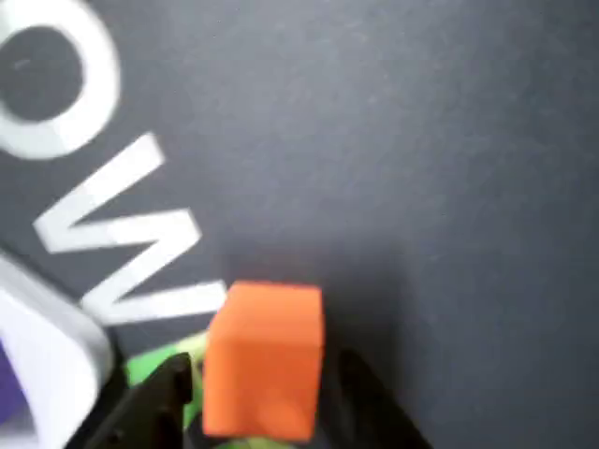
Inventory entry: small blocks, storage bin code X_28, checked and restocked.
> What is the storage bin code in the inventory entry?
The storage bin code is X_28.
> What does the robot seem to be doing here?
It seems to be picking up or placing a small block with its gripper.
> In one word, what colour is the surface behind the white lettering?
Black
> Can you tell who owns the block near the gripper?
No, the photo doesn't show who owns the block.
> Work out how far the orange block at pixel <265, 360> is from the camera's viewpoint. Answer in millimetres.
70mm
